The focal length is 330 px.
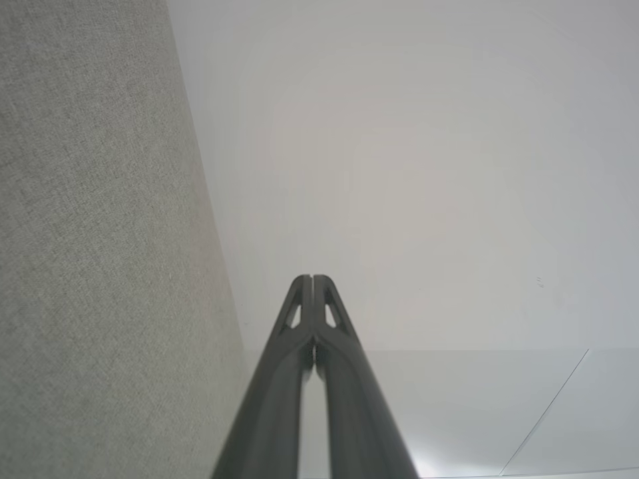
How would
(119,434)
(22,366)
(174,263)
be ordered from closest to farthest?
(22,366) → (119,434) → (174,263)

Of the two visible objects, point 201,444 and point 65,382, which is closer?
point 65,382

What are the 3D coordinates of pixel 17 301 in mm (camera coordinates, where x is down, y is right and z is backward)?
(28, -137, -143)

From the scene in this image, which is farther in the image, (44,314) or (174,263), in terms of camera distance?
(174,263)

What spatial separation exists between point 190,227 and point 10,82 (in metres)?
0.199

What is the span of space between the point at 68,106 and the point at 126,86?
0.217 ft

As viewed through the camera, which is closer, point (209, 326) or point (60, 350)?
point (60, 350)

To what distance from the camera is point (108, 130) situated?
0.671 ft

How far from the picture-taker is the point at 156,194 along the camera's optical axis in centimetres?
26.1

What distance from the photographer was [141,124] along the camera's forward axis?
0.243 metres

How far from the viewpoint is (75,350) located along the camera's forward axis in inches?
6.96

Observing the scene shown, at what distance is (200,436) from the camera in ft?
1.110

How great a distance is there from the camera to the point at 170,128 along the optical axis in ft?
0.957

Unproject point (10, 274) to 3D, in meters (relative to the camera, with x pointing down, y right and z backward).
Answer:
(0.016, -0.137, -0.139)

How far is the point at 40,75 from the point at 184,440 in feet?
1.005

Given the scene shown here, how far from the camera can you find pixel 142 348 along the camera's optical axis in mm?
238

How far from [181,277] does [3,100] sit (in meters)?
0.195

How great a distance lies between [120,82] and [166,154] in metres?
0.072

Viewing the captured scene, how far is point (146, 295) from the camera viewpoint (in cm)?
24.4

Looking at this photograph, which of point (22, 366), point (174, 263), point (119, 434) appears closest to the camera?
point (22, 366)

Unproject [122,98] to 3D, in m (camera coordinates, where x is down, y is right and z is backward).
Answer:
(-0.098, -0.137, -0.220)

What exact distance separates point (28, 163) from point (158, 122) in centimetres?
13.7

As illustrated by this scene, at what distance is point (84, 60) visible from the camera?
182 millimetres
